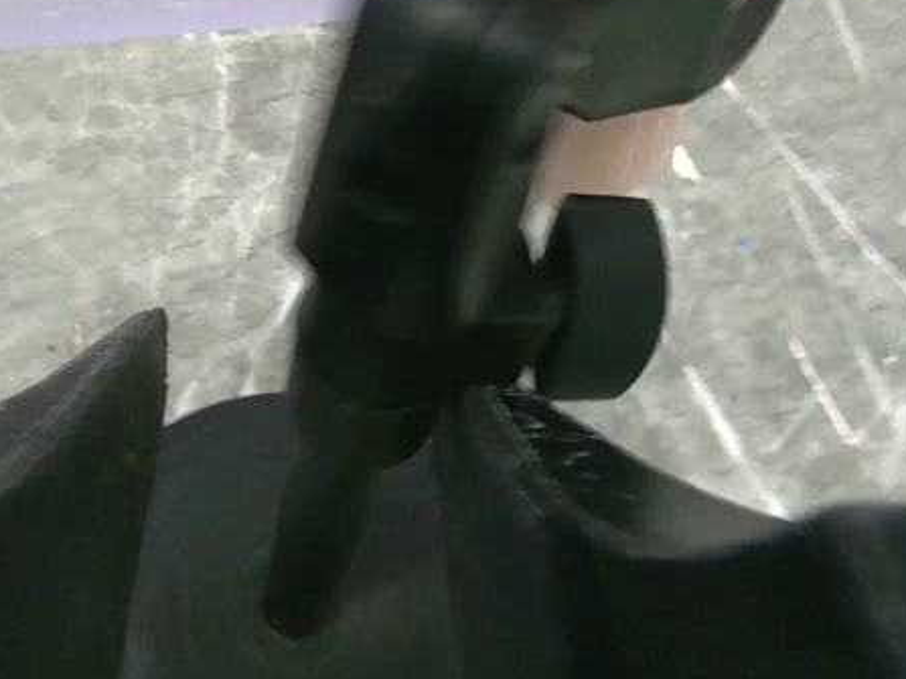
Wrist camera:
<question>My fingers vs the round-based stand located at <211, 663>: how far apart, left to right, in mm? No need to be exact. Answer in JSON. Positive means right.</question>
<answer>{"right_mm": -20}</answer>
